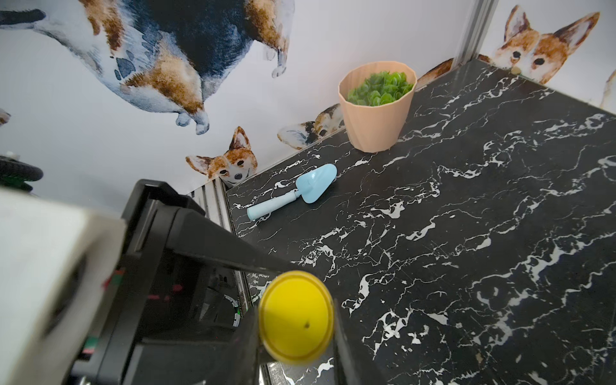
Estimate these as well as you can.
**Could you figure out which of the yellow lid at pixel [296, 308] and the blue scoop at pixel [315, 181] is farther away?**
blue scoop

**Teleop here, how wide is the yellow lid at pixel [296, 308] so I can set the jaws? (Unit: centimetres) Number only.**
3.0

